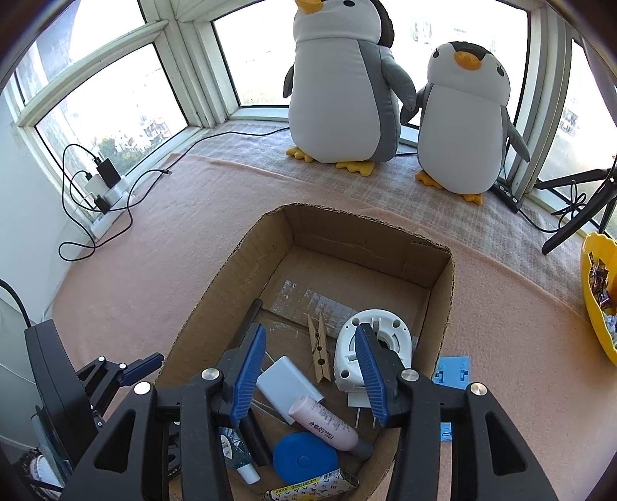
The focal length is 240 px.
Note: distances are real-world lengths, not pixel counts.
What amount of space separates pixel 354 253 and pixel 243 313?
0.402ft

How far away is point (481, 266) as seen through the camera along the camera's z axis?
21.7cm

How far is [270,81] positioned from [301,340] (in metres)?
0.559

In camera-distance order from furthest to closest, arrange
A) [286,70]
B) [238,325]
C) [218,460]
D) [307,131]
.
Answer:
[286,70] → [307,131] → [238,325] → [218,460]

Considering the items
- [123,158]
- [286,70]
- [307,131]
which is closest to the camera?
[307,131]

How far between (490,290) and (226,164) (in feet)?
1.508

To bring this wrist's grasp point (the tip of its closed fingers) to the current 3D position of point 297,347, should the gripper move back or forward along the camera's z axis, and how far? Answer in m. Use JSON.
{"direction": "forward", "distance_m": 0.075}

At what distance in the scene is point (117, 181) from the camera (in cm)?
38.4

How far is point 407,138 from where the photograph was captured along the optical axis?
34.2 centimetres

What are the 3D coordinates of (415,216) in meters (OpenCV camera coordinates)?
(0.131, -0.064, 0.269)

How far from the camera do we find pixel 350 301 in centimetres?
21.7

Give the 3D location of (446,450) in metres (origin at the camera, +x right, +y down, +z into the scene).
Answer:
(0.117, 0.156, 0.133)

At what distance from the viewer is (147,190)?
1.393 ft

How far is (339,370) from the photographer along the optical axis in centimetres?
14.0

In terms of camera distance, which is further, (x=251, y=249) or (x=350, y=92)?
(x=350, y=92)

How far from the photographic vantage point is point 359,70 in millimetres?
212

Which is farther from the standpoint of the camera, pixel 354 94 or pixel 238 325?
pixel 354 94

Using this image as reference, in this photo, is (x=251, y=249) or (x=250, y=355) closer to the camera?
(x=250, y=355)

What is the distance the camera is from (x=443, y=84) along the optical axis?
178 millimetres

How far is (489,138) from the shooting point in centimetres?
18.7

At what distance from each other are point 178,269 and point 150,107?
19.95 inches

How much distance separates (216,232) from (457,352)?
0.317m

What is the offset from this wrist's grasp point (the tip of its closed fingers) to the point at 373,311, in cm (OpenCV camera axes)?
(4.2, -0.7, 2.8)

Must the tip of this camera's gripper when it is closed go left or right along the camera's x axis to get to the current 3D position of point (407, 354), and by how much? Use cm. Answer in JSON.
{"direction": "right", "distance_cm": 6.2}

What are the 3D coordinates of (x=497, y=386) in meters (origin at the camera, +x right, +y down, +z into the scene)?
(0.176, 0.111, 0.150)

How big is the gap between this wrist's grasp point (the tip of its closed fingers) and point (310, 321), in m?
0.079

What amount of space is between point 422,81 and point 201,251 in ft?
1.244
